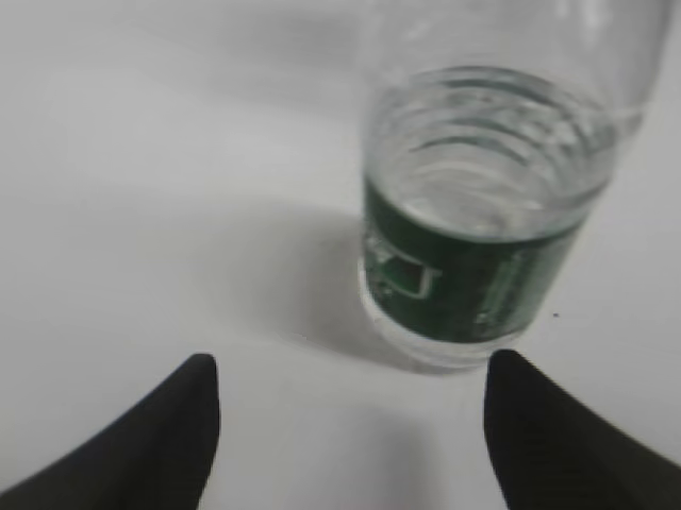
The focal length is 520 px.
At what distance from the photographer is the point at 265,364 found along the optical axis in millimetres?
180

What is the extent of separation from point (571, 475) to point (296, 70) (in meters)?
0.233

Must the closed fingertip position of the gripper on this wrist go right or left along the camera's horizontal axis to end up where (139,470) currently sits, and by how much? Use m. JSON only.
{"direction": "left", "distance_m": 0.032}

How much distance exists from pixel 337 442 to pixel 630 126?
0.624 ft

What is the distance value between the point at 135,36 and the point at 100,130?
0.073 meters

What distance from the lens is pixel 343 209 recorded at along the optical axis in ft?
0.713

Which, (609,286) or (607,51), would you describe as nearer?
(609,286)

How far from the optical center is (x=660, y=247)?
0.664 ft

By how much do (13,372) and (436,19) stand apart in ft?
0.847

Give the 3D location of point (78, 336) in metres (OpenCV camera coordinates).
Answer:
(-0.093, 0.035, 0.188)

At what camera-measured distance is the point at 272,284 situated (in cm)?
19.8

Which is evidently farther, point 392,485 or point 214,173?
point 214,173

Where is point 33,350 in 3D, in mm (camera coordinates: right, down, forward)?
(-108, 39, 185)

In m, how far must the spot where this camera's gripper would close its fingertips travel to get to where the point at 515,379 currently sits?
0.037

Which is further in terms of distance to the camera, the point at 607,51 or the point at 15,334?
the point at 607,51

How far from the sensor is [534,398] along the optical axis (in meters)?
0.094

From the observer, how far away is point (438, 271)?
0.126 meters

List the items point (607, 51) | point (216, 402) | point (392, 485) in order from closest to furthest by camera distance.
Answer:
point (216, 402), point (392, 485), point (607, 51)

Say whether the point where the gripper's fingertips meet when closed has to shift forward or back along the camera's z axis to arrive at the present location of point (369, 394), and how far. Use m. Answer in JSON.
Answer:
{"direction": "forward", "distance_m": 0.053}

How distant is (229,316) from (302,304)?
27mm

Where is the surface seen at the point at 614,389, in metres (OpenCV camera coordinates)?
(0.089, 0.049, 0.172)

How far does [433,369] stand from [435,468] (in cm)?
3.1

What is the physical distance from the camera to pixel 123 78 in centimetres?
26.9

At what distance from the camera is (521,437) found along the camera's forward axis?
0.099 m

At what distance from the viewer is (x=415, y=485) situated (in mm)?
158

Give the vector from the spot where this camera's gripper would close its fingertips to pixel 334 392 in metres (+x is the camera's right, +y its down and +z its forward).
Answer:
(-0.005, 0.016, 0.054)

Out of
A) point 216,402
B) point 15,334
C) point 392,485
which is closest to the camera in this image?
point 216,402
